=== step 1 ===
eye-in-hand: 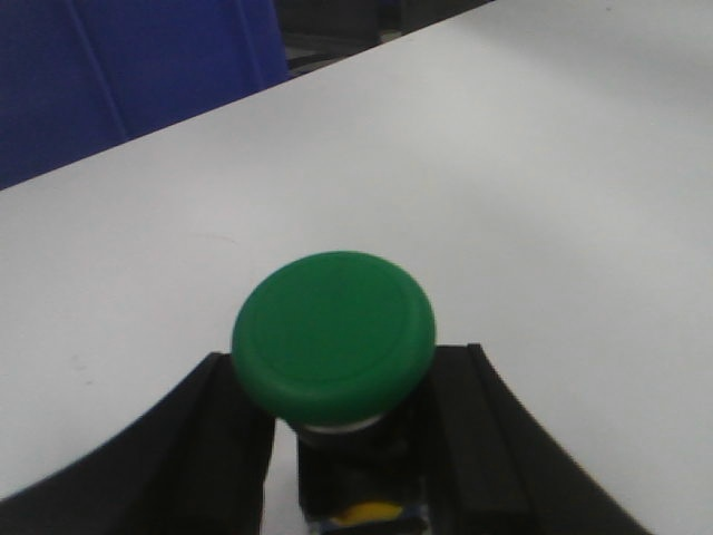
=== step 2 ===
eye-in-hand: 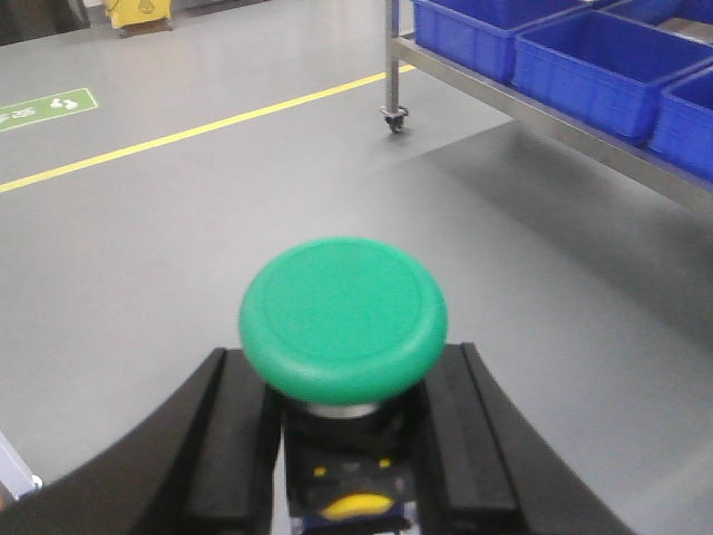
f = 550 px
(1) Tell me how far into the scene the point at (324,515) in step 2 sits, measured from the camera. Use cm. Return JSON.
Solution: {"estimate_cm": 10.8}
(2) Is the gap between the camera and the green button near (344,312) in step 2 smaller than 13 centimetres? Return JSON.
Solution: {"estimate": true}
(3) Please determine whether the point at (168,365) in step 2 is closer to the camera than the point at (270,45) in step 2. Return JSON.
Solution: {"estimate": true}
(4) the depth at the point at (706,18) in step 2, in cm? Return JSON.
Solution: {"estimate_cm": 178.0}
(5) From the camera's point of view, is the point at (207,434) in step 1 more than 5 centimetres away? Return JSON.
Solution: {"estimate": true}
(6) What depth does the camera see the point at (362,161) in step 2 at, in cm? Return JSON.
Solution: {"estimate_cm": 209.2}
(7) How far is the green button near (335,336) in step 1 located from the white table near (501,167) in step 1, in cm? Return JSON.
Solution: {"estimate_cm": 19.0}
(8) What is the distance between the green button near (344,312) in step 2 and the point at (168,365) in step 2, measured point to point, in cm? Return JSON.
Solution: {"estimate_cm": 137.7}
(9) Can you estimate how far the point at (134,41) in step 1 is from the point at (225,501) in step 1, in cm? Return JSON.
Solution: {"estimate_cm": 34.6}
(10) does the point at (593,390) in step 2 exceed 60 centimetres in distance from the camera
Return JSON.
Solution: {"estimate": true}
